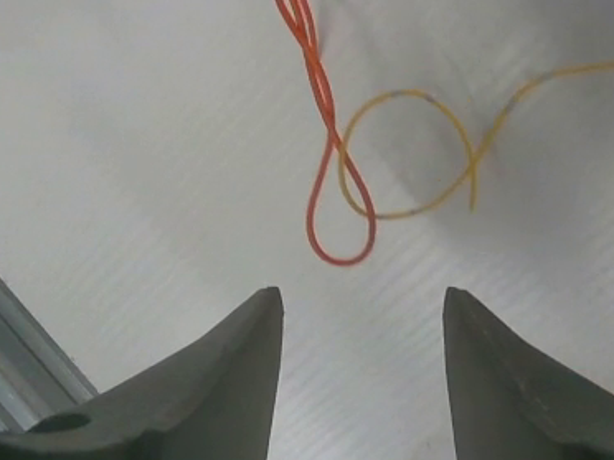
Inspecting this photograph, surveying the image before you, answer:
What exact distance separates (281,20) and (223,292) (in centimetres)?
9.6

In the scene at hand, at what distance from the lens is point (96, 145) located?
0.241m

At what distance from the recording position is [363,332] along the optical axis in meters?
0.219

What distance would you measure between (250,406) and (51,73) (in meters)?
0.171

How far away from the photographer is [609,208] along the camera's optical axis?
181mm

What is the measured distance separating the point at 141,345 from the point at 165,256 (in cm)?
4.0

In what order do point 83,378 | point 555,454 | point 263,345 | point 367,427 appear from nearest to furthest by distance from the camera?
point 555,454, point 263,345, point 367,427, point 83,378

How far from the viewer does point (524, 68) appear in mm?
181

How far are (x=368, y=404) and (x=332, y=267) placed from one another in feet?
0.167

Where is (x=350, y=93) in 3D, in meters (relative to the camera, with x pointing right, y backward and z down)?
(0.014, -0.201, -0.043)

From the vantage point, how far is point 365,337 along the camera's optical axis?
0.220 meters

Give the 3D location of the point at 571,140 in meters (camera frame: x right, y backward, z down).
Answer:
(0.076, -0.180, -0.026)

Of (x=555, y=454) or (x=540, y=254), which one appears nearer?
(x=555, y=454)

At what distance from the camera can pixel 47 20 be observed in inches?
9.26

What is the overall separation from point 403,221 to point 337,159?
0.095 ft

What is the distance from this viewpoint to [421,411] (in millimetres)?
219

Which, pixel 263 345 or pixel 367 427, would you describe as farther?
pixel 367 427

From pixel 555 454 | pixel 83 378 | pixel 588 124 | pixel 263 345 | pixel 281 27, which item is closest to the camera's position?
pixel 555 454

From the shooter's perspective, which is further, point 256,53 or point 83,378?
point 83,378

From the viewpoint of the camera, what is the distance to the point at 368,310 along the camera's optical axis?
0.217m

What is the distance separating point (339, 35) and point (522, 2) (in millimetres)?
54

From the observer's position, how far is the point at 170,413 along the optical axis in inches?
3.31

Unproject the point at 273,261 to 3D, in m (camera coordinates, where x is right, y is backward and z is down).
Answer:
(-0.011, -0.226, 0.010)
